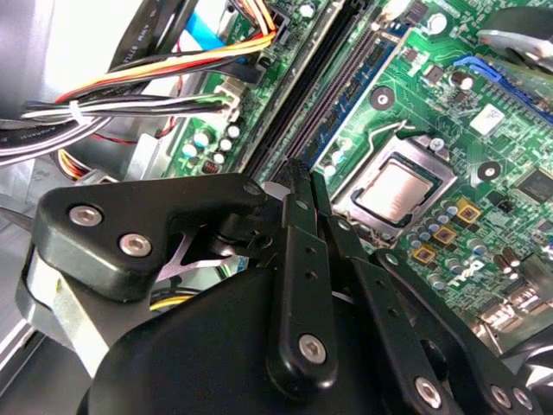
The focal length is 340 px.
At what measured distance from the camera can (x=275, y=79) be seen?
17.0cm

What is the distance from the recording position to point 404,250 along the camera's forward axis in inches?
8.61

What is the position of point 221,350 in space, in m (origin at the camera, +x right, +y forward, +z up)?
(-0.010, 0.063, -0.027)

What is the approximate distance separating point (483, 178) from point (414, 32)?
9.0 cm

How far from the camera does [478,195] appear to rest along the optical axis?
19.7 centimetres

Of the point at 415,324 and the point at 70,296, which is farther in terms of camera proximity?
the point at 415,324

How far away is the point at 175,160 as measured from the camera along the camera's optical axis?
20.1 cm

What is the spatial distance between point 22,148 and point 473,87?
0.201 meters

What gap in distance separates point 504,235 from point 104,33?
259 mm

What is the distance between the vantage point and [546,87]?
0.116 m

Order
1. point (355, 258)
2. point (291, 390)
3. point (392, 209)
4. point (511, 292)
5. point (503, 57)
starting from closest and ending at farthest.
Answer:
point (291, 390) → point (355, 258) → point (503, 57) → point (392, 209) → point (511, 292)

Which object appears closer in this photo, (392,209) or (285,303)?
(285,303)

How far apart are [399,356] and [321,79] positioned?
0.437 ft

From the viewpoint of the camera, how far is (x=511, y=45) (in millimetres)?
115

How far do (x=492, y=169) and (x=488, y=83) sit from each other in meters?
0.048

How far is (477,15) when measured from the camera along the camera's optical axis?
149 millimetres

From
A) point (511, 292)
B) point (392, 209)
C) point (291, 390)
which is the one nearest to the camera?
point (291, 390)

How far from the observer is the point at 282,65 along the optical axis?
166 millimetres

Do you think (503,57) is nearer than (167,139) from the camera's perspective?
Yes

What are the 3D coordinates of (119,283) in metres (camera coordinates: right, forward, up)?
(-0.031, 0.068, -0.016)

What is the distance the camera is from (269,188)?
0.136m

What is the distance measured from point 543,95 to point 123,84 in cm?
15.9

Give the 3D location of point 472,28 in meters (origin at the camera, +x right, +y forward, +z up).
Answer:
(0.089, 0.152, 0.079)
